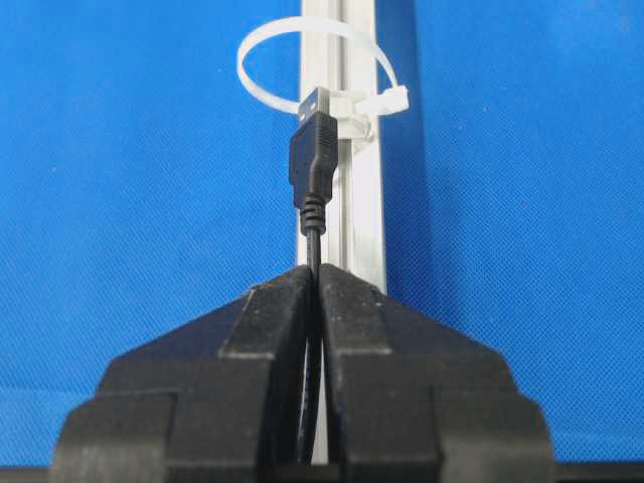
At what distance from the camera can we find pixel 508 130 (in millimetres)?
268

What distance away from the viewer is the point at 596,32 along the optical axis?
293 mm

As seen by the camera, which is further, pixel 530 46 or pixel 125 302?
pixel 530 46

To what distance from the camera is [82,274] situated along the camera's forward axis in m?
0.23

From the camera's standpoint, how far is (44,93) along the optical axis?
0.27 metres

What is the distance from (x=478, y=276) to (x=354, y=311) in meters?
0.14

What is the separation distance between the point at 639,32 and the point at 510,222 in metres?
0.12

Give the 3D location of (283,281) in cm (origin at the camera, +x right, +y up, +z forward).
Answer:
(-0.7, -0.6, 13.3)

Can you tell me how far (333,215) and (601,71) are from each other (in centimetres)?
14.6

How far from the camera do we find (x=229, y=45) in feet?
0.93

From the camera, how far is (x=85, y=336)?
0.736ft

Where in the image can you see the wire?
(314,243)

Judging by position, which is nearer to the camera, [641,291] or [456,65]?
[641,291]

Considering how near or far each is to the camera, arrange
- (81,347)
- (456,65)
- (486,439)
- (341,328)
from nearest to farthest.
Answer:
(486,439) < (341,328) < (81,347) < (456,65)

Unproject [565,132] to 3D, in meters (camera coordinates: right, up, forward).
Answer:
(0.102, 0.049, 0.269)

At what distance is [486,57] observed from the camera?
0.933 feet

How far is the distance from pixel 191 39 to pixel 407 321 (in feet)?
0.73

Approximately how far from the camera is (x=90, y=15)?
289 mm
